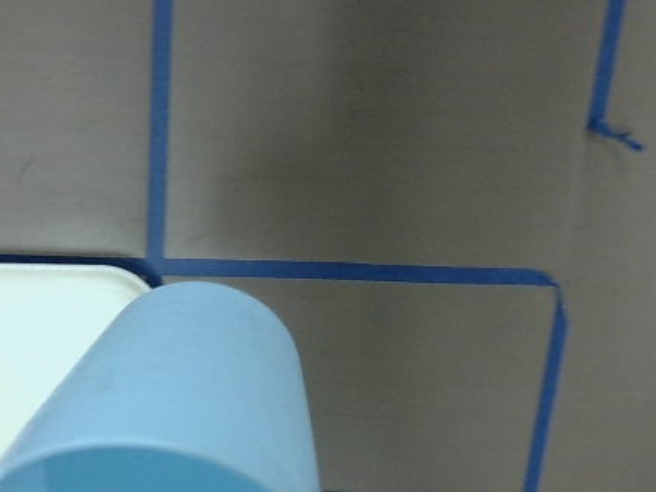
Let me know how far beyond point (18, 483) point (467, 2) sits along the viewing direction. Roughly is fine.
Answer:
About 24 cm.
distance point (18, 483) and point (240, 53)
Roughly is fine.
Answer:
About 27 cm.
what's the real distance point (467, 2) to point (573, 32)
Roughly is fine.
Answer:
About 6 cm.
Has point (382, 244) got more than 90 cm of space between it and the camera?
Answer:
No.
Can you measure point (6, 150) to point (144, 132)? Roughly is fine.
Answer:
About 7 cm.
